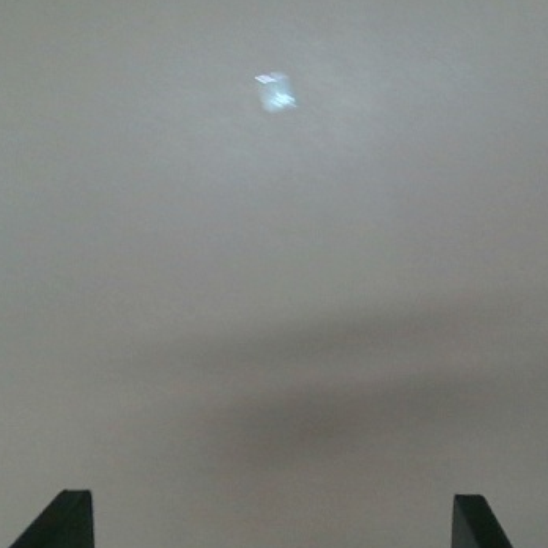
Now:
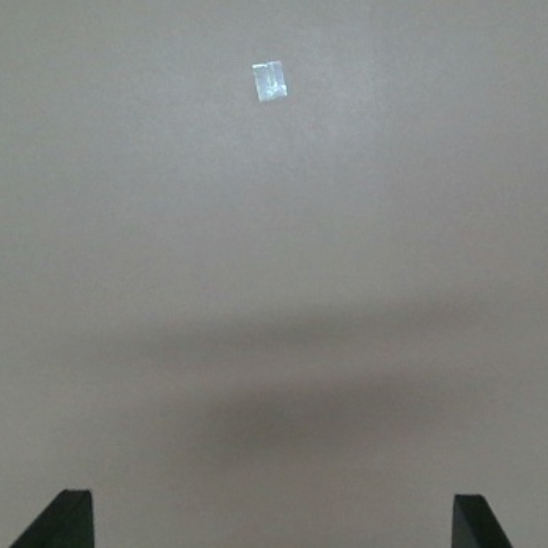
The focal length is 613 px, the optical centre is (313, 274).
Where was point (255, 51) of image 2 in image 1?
[261, 64]
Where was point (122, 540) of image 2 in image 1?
[152, 533]
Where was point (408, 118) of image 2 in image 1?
[410, 122]
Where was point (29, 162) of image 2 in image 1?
[54, 179]
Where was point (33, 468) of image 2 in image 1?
[68, 465]
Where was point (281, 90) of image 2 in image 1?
[286, 101]
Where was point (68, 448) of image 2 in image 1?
[99, 446]
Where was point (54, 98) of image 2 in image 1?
[75, 118]
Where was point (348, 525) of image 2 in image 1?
[367, 516]
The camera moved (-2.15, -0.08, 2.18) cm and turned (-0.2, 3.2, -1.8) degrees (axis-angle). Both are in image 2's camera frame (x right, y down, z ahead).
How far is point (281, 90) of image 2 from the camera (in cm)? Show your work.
In image 1: (286, 101)
Lens distortion: small
Corrected for the turn = (286, 101) rotated by (0.2, -3.2, 1.8) degrees = (257, 97)
Disparity in x = 257 − 281 = -24 px
Pixels from centre = 257 − 313 = -56 px
Depth = (focal length × move right − pixels from centre × move ahead) / disparity = (613 × (-2.15) − (-56) × 2.18) / (-24) = (-1317.95 − (-122.08)) / (-24) = -1195.87 / (-24) = 49.8 cm
